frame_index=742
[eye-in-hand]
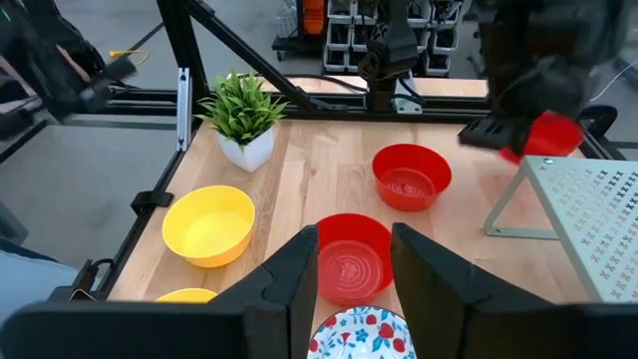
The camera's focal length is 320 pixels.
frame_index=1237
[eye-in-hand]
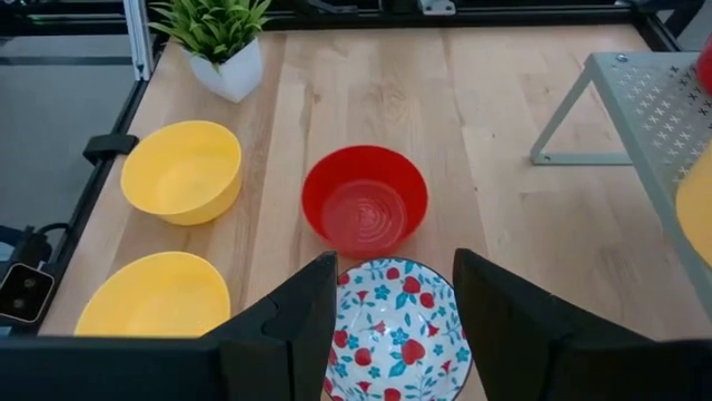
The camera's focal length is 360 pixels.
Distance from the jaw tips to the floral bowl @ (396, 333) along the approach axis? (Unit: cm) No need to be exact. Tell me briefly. I'd say 15 cm.
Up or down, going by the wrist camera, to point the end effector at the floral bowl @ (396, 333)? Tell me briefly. Direction: down.
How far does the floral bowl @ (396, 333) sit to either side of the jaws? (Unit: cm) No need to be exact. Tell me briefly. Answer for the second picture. Probably 2 cm right.
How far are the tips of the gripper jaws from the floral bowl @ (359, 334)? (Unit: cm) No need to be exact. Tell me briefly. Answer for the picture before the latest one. The gap is 27 cm.
